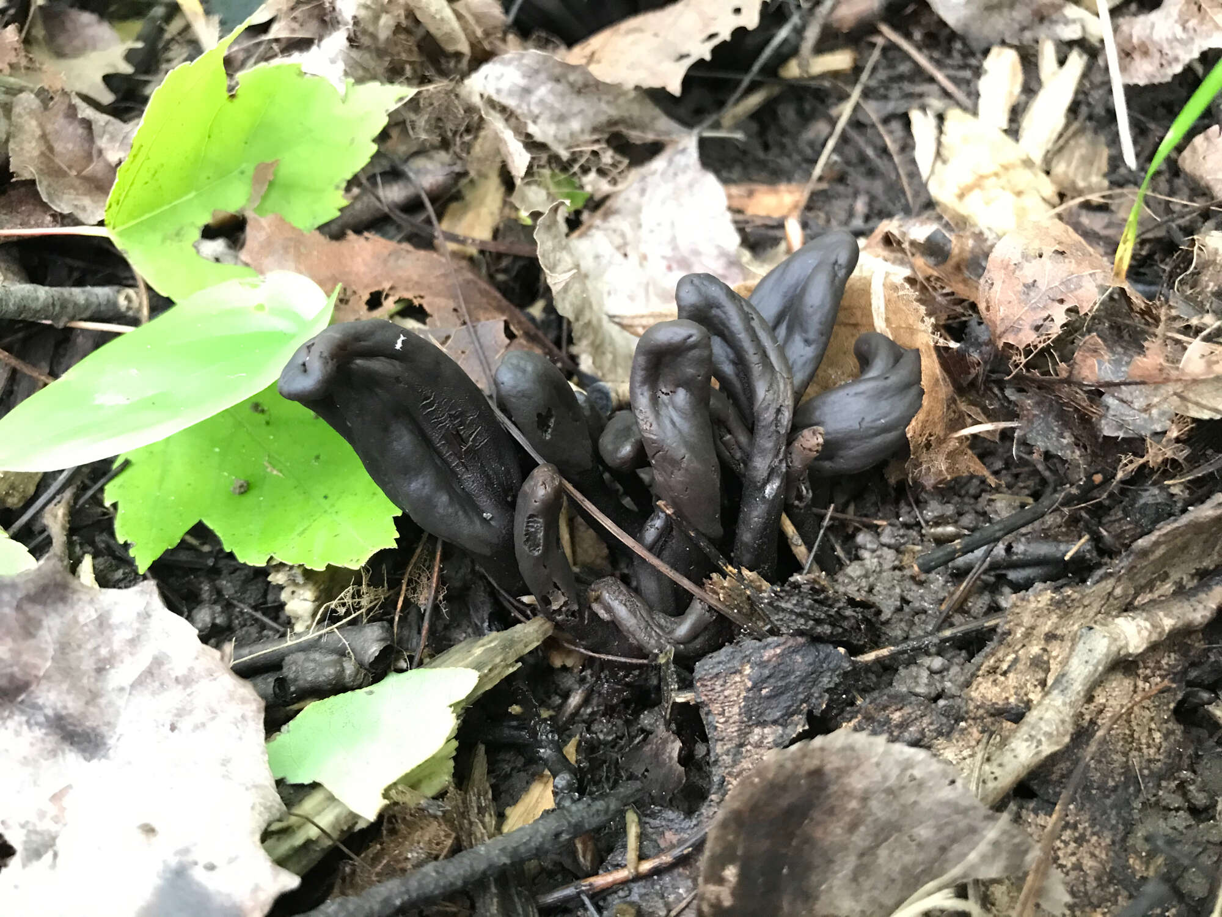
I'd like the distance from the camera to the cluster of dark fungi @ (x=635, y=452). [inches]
7.1
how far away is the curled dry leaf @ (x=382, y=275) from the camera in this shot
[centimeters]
22.0
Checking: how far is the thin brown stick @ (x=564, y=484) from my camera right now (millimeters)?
180
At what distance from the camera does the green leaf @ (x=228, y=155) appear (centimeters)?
21.0
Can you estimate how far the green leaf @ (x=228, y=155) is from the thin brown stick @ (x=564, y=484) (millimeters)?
88
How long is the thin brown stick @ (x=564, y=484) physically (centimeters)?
8.7
